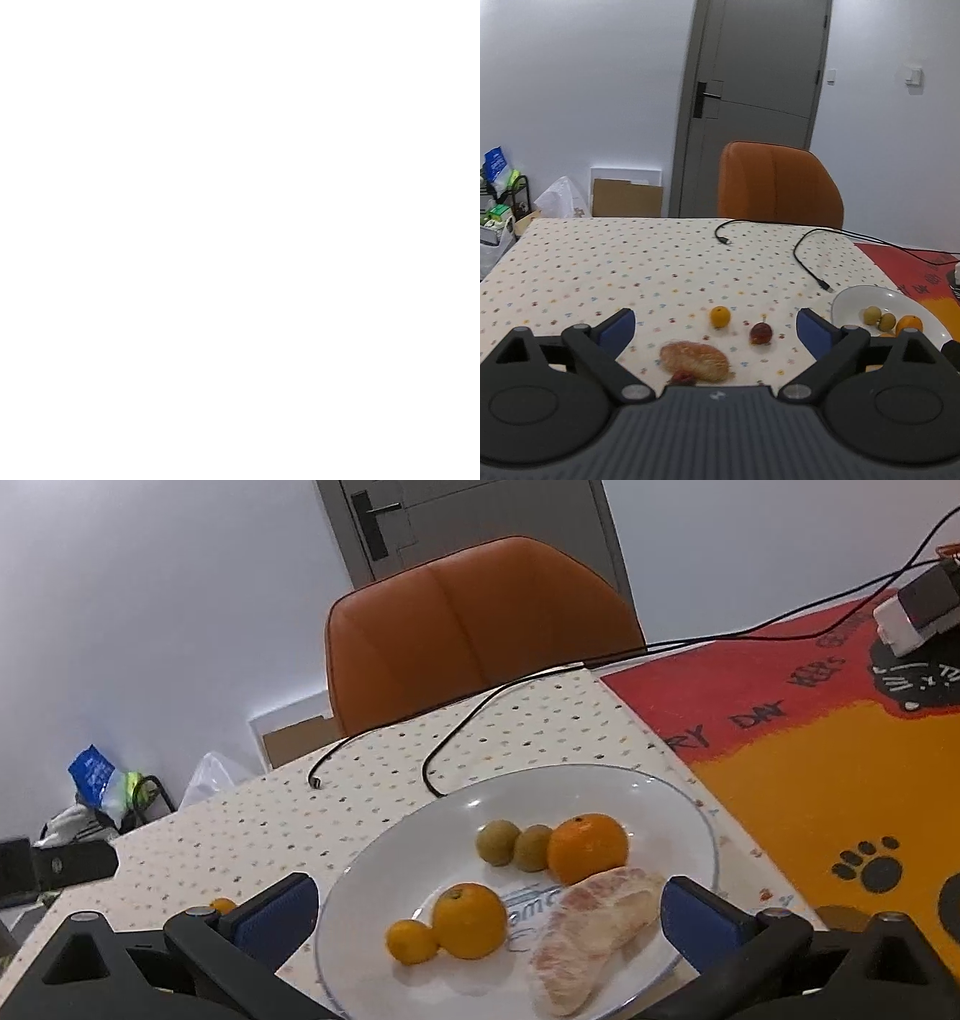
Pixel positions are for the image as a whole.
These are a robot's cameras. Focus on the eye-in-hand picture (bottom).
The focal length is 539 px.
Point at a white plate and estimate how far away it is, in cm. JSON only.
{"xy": [399, 851], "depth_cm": 32.8}
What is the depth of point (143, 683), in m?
1.672
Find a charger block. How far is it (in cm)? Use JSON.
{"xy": [928, 607], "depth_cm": 35.0}
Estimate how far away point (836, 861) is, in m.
0.241
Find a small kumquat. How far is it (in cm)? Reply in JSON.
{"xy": [411, 942], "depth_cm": 26.1}
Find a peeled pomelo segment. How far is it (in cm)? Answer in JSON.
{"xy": [589, 939], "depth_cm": 23.0}
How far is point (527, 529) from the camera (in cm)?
166.9
